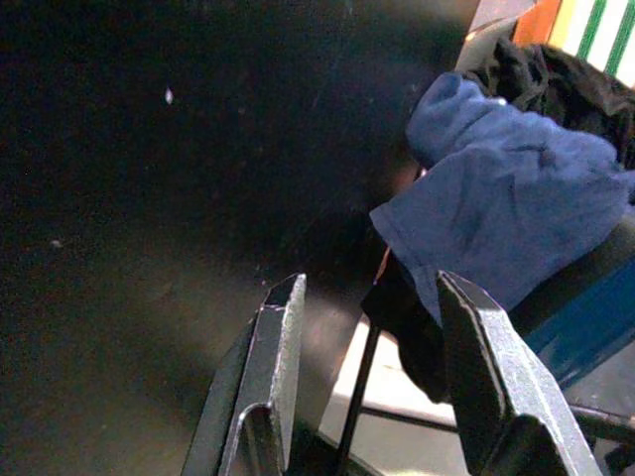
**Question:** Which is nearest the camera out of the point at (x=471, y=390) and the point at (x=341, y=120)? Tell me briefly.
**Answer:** Should be the point at (x=471, y=390).

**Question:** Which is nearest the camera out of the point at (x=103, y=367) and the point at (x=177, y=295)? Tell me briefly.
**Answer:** Should be the point at (x=103, y=367).

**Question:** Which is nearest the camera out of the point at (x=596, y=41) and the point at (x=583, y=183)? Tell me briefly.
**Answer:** Should be the point at (x=583, y=183).

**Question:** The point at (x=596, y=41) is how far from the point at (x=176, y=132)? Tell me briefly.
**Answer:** 58.8 centimetres

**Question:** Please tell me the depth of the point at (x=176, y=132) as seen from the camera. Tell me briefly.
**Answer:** About 12.1 centimetres from the camera.

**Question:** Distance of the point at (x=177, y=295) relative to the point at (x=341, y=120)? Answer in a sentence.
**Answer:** I'd say 13.4 centimetres.

